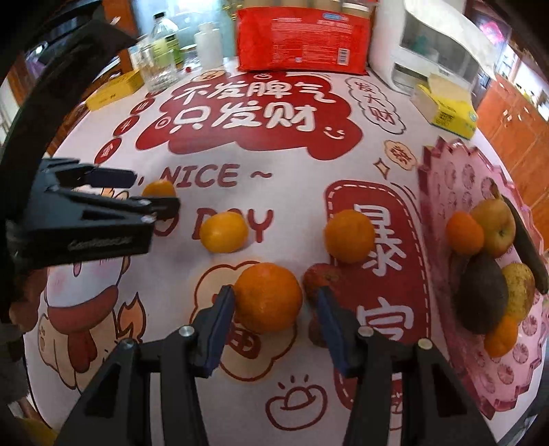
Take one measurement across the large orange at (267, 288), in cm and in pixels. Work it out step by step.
Physical size ~ 4.3 cm
Edge pixels: (265, 262), (271, 333)
Size in the image = sqrt((271 - 265)**2 + (333 - 262)**2) = 71 px
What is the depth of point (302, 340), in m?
0.134
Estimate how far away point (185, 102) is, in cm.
27.9
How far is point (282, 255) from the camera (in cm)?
16.3
